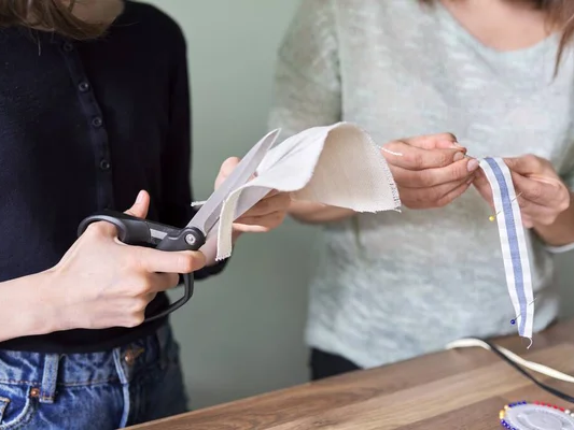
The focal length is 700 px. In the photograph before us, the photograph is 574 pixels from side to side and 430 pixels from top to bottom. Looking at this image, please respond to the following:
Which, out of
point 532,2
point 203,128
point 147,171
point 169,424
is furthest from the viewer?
point 203,128

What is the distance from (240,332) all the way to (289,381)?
15 cm

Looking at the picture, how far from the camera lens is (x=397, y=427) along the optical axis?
60 centimetres

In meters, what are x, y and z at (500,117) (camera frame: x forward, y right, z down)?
(0.81, 0.25, -0.11)

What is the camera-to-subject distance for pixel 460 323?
0.84 m

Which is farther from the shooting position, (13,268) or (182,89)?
(182,89)

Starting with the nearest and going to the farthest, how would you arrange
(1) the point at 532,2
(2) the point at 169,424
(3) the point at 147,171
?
(2) the point at 169,424 < (3) the point at 147,171 < (1) the point at 532,2

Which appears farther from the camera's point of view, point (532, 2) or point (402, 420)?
point (532, 2)

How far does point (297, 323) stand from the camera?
127 cm

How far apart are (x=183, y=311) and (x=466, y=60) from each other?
609mm

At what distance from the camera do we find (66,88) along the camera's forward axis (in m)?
0.64

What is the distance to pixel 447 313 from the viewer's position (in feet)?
2.76

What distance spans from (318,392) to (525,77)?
17.3 inches

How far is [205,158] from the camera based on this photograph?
113 cm

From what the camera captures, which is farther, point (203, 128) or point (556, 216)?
point (203, 128)

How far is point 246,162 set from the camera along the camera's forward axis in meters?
0.55

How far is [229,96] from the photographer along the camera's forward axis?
1.14m

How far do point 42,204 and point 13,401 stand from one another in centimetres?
17

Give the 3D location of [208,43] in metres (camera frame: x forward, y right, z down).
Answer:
(1.11, -0.12, -0.27)

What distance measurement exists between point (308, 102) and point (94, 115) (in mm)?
273

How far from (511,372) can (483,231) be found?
19cm

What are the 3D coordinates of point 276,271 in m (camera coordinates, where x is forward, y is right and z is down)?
(1.23, -0.02, 0.10)

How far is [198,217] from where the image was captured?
541mm
